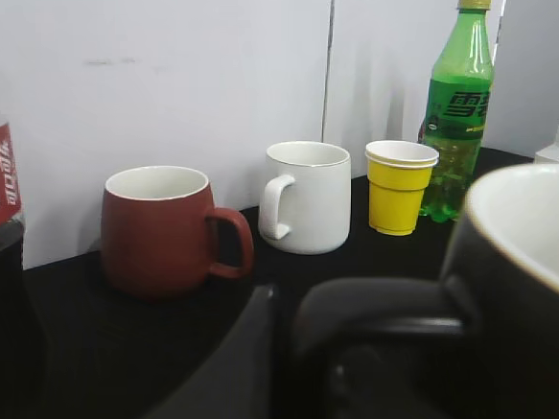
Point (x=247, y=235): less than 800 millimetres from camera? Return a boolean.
True
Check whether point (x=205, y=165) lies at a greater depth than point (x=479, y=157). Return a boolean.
False
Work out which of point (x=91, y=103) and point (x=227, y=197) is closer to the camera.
Point (x=91, y=103), I think.
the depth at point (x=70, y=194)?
I'd say 392 millimetres.
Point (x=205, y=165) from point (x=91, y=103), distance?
Looks like 129 millimetres.
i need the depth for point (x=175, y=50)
411 millimetres from the camera.
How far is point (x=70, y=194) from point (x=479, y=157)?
Best guess: 610 millimetres.
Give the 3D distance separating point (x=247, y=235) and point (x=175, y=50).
They're about 182 millimetres apart.
